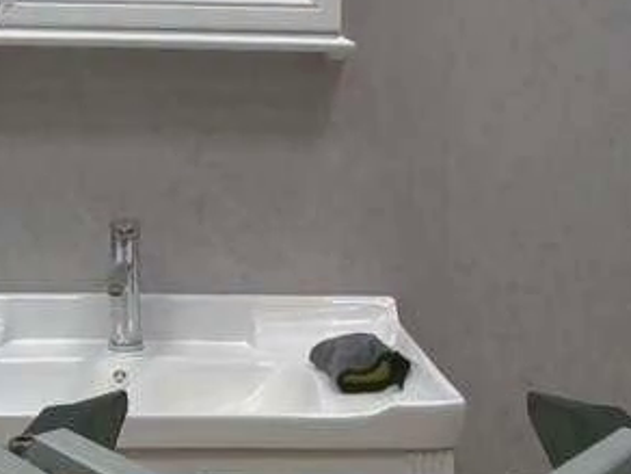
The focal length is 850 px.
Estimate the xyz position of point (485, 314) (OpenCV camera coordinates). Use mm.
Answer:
(235, 108, 1187)

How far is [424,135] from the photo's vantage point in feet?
3.793

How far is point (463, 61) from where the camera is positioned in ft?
3.763

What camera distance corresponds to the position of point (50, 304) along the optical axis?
1141 millimetres

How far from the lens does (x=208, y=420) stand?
2.470ft

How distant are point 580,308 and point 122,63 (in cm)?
71.5

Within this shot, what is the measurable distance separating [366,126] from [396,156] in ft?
0.192

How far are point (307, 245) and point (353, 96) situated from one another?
0.697ft

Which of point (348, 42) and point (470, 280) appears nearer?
point (348, 42)

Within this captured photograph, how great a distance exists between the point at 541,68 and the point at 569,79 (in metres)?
0.042

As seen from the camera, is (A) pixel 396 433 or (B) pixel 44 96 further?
(B) pixel 44 96

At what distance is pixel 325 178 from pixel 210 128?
0.557ft

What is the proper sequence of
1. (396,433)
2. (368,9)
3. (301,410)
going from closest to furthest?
(396,433) → (301,410) → (368,9)

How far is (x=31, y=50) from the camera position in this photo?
1116 mm

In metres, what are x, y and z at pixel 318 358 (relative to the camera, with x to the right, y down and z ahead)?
(0.003, 0.146, 1.029)

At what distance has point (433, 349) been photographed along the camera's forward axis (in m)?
1.187

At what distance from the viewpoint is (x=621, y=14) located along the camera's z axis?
1152 mm

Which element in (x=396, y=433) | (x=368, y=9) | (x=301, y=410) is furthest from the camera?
(x=368, y=9)

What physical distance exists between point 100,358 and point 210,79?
0.397m

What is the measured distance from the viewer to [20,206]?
1.139 m

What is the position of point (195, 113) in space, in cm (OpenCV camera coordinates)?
(-16.3, -16.7, 113.8)

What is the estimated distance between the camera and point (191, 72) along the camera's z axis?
44.53 inches

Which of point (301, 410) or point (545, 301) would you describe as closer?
point (301, 410)
